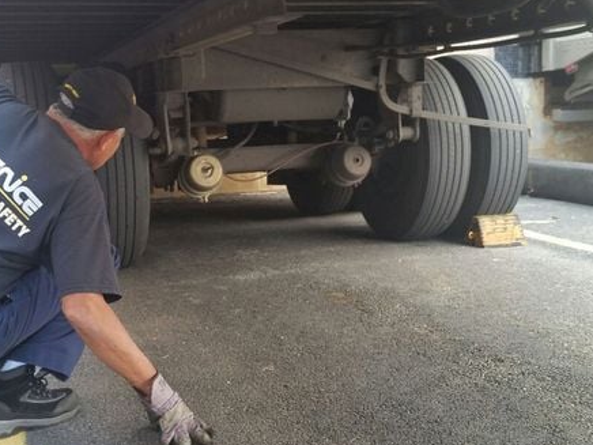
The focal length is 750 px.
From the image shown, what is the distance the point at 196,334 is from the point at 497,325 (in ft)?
4.66

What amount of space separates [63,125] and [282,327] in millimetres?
1599

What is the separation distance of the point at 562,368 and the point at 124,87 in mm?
2043

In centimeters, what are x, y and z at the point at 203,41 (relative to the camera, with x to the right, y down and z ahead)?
(-43, -83, 339)

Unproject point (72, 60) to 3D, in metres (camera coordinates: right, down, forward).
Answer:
(-1.89, -1.37, 6.21)

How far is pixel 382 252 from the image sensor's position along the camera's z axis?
5179 millimetres

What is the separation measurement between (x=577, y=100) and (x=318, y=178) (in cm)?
463

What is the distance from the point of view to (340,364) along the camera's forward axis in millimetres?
3121

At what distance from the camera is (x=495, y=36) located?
406cm

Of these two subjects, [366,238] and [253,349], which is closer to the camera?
[253,349]

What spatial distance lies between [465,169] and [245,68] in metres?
1.80

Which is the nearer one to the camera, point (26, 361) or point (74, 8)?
point (26, 361)

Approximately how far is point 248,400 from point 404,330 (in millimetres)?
1045

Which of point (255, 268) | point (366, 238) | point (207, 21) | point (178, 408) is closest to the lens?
point (178, 408)

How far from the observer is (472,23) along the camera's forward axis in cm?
408

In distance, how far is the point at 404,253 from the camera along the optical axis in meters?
5.13

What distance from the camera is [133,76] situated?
537cm

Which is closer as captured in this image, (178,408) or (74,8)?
(178,408)

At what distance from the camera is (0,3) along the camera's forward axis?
3.33m

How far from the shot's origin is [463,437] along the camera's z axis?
2488 mm

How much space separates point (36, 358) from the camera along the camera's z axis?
98.9 inches

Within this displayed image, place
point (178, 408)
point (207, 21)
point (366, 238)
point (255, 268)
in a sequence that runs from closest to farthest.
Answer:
point (178, 408) < point (207, 21) < point (255, 268) < point (366, 238)

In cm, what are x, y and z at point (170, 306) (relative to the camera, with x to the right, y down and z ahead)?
(-67, 45, 395)
